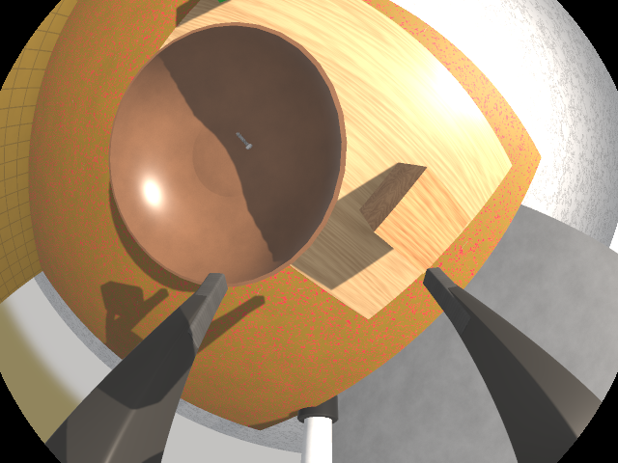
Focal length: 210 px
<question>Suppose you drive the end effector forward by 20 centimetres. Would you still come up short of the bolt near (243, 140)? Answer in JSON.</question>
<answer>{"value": false}</answer>
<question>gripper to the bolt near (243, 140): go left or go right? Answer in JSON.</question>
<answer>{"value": "left"}</answer>
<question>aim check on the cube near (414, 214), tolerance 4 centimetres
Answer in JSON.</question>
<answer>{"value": false}</answer>
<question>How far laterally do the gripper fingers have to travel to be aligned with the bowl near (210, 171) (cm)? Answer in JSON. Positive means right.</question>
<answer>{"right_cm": -10.1}</answer>
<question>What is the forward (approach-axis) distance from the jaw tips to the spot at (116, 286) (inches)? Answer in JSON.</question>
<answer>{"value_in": 4.7}</answer>
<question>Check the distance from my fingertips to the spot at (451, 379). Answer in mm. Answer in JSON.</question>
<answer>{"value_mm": 436}</answer>
